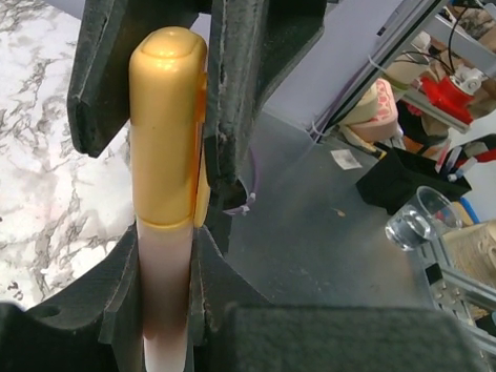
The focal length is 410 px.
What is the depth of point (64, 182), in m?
0.51
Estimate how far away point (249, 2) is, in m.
0.07
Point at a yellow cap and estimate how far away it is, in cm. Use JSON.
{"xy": [167, 77], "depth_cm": 7.6}
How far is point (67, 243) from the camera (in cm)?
45.4
